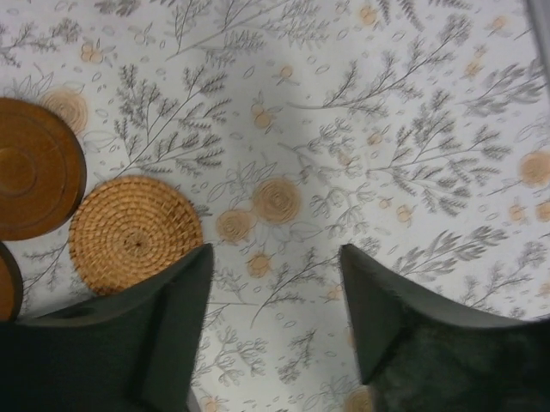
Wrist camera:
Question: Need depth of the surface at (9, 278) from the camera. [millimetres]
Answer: 261 millimetres

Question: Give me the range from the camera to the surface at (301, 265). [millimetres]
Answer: 283 millimetres

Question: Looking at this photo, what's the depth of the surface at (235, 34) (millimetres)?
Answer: 261 millimetres

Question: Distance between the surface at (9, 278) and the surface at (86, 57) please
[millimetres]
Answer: 184 millimetres

